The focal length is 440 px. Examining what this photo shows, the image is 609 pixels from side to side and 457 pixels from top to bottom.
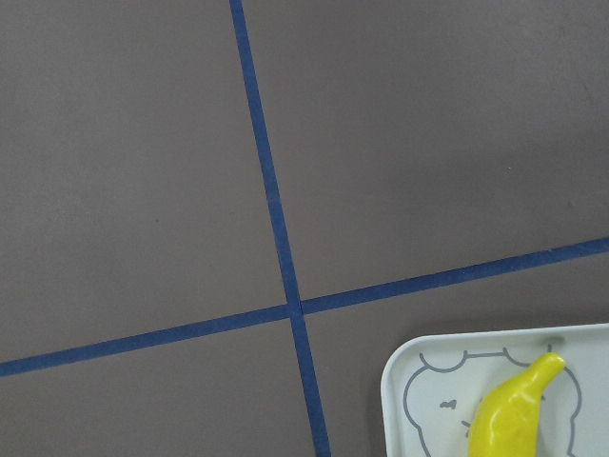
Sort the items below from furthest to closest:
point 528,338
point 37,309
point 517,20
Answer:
point 517,20 > point 37,309 > point 528,338

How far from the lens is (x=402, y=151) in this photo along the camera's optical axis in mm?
331

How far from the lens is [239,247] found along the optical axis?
32.5cm

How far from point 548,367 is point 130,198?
31.2 cm

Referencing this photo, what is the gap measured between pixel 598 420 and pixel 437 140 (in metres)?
0.215

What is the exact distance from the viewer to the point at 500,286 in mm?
306

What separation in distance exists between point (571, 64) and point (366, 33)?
0.518 ft

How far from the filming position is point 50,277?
1.083 feet

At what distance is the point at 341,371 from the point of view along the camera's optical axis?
0.302 meters

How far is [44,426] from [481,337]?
0.307 metres

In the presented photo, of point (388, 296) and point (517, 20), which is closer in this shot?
point (388, 296)

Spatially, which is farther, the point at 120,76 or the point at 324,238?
the point at 120,76

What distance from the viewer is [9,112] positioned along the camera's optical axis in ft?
1.184

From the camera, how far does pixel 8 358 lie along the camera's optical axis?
1.049 feet

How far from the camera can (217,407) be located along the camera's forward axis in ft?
0.993

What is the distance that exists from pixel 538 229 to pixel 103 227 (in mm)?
318

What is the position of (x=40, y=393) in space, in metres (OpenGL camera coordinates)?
(-0.188, -0.116, -0.313)

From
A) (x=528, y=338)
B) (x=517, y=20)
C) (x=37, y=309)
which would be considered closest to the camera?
(x=528, y=338)

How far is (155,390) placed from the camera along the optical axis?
1.010 ft

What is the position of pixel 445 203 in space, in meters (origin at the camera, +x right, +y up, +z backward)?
(0.102, 0.020, -0.321)

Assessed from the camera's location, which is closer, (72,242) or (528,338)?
(528,338)

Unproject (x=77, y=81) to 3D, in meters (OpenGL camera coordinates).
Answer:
(-0.187, 0.123, -0.363)

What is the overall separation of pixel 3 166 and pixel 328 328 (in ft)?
0.941
